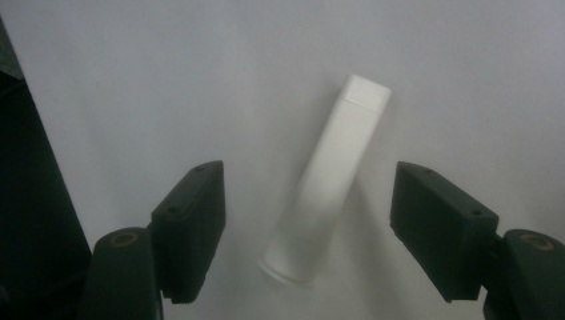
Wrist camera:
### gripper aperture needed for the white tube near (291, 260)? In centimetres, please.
roughly 1.9 centimetres

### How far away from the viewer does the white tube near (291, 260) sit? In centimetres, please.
roughly 11.9 centimetres

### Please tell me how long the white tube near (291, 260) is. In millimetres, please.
roughly 91 millimetres

